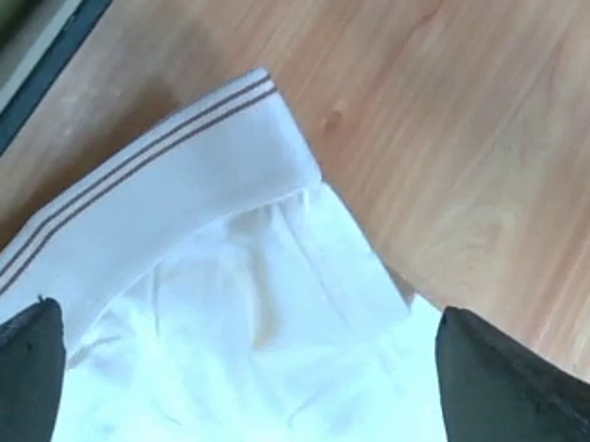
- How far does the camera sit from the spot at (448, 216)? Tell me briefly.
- Looks like 30.6 cm.
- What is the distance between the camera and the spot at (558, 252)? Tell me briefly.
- About 34.2 cm.
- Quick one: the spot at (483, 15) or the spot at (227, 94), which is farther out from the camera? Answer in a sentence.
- The spot at (483, 15) sits farther back.
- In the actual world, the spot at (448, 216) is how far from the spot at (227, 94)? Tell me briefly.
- Around 12.6 cm, point to point.
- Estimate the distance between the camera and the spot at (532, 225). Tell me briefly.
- 33.2 cm or so.
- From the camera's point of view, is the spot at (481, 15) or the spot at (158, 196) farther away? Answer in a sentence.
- The spot at (481, 15) is farther.
